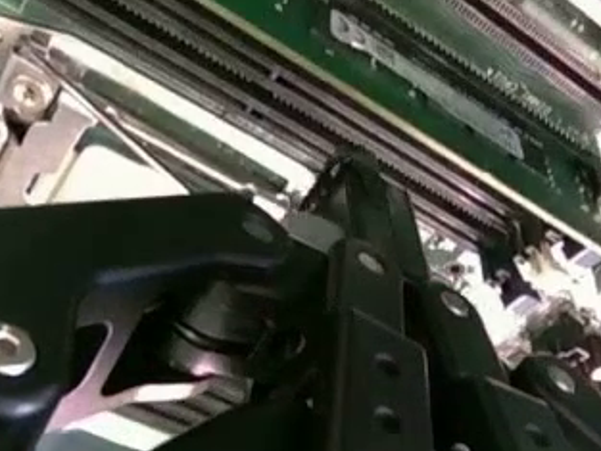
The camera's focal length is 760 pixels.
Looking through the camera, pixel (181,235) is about 0.107 m away.
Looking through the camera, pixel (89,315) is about 0.092 m away.
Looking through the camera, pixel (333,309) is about 0.104 m away.
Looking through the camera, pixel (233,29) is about 0.157 m away.
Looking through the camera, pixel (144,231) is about 0.104 m away.
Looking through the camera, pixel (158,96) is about 0.171 m away.
